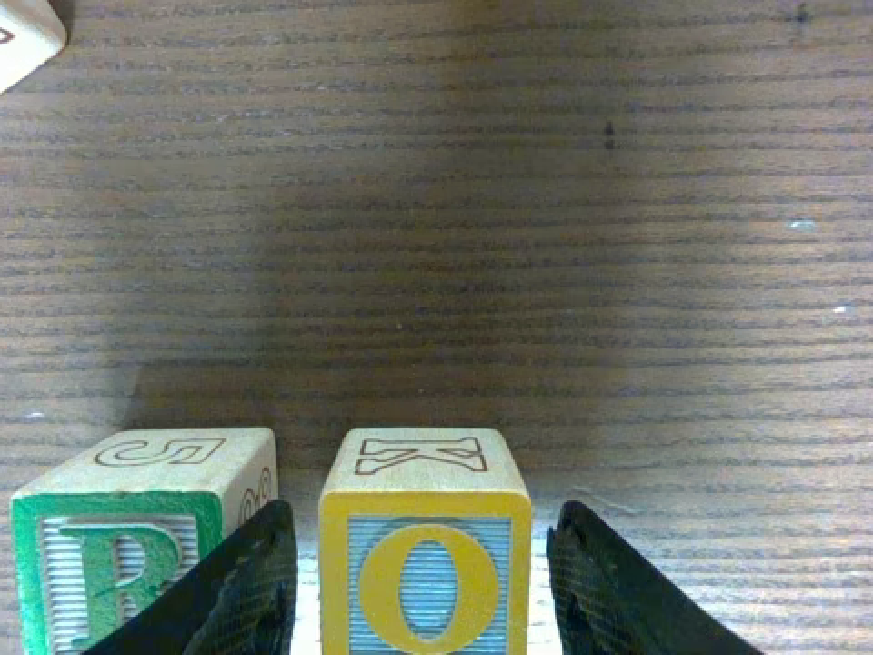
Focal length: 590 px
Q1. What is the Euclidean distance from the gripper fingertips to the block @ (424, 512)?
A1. 17 millimetres

